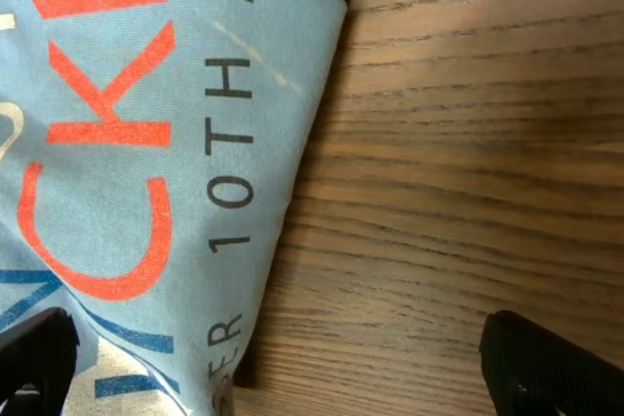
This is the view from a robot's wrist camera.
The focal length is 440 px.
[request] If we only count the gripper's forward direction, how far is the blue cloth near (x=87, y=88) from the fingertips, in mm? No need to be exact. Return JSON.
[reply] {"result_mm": 89}
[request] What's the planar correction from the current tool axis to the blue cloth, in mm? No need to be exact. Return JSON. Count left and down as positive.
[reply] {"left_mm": 72, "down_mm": -32}
